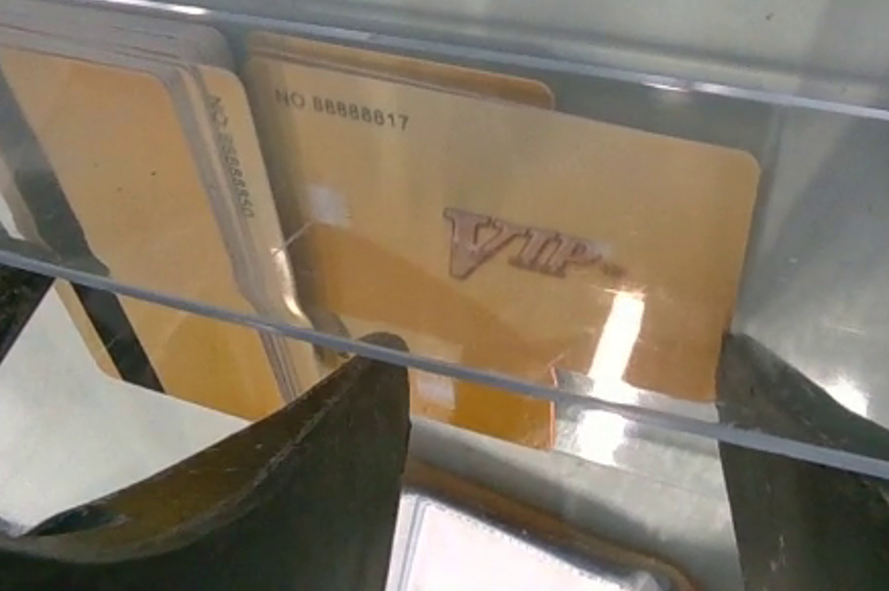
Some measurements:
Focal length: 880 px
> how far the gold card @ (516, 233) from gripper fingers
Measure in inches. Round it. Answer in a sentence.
Measured from the fingertips, the gold card @ (516, 233) is 1 in away.
